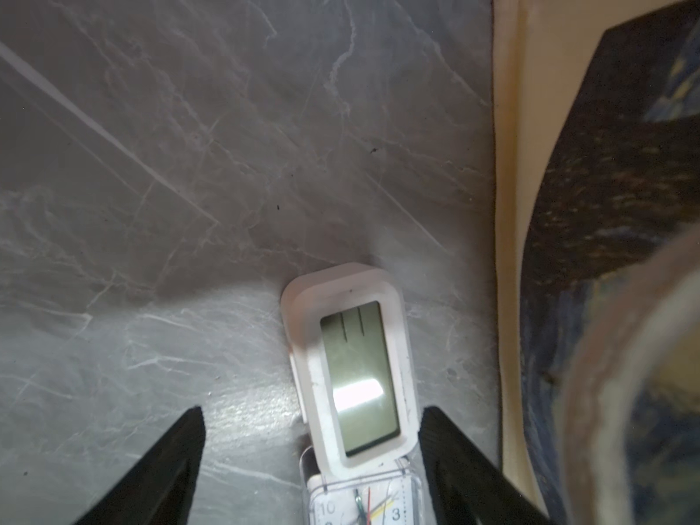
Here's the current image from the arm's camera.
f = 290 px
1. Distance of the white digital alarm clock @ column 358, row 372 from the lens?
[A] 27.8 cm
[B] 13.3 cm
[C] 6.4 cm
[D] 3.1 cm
B
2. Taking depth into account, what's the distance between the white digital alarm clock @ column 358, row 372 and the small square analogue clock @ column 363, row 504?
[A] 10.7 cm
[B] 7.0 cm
B
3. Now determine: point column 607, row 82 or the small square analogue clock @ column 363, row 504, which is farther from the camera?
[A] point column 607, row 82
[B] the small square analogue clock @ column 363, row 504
B
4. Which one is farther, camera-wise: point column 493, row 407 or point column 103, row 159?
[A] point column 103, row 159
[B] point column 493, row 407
B
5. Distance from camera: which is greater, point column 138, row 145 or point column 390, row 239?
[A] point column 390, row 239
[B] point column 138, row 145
A
